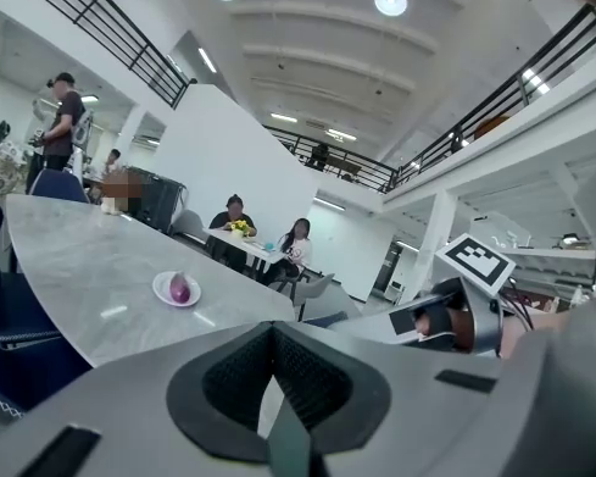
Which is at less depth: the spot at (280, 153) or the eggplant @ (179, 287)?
The eggplant @ (179, 287).
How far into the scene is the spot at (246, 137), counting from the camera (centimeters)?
Around 340.5 cm.
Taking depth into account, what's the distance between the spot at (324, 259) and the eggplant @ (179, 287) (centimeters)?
Around 568.6 cm.
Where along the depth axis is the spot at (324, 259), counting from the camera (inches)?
Around 232.6 in.
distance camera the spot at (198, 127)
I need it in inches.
Around 133.6 in.
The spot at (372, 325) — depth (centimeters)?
Around 13.6 cm.
